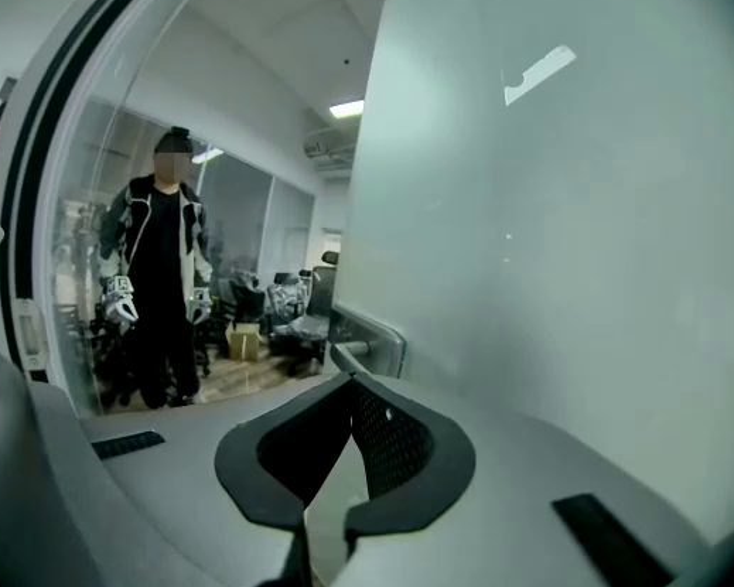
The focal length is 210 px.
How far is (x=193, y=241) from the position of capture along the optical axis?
0.682 m

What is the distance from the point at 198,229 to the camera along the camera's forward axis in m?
0.691

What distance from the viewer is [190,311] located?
0.726 meters

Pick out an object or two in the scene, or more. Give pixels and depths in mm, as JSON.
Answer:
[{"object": "person", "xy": [157, 280], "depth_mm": 594}]

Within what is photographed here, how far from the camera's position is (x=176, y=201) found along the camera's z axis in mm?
590

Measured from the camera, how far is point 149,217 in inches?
20.27

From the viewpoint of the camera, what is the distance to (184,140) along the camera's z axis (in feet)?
1.742

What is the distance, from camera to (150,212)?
1.693 feet

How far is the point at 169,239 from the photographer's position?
59.6 centimetres
